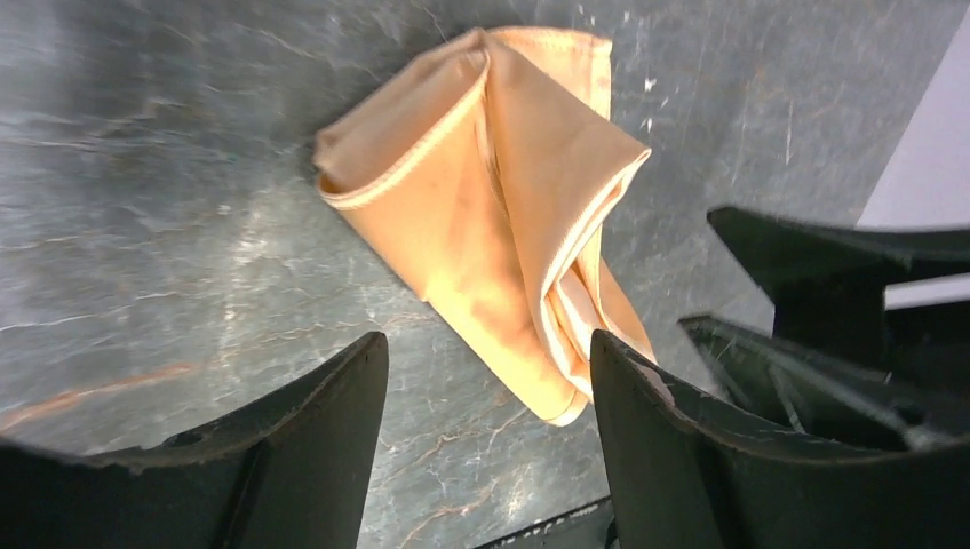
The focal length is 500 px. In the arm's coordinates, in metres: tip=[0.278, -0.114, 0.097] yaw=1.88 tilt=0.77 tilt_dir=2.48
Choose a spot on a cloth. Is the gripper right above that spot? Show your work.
Cloth: at (479, 165)
Spot straight below the gripper: (356, 244)
Error right in the image ≈ 0.049 m
Error up in the image ≈ 0.031 m
Image right, in the arm's axes = (cos(yaw), sin(yaw)) = (cos(1.88), sin(1.88)) = (-0.304, 0.953)
Image up, in the arm's axes = (-sin(yaw), cos(yaw)) = (-0.953, -0.304)
Move = error right * image right + error up * image up = 0.049 * (-0.304, 0.953) + 0.031 * (-0.953, -0.304) = (-0.044, 0.037) m
Target = tip + move = (0.278, -0.114) + (-0.044, 0.037) = (0.234, -0.077) m
Length of the move = sqrt((-0.044)^2 + 0.037^2) = 0.057 m
Lined up (within 0.02 m)? 0.057 >= 0.02, so no
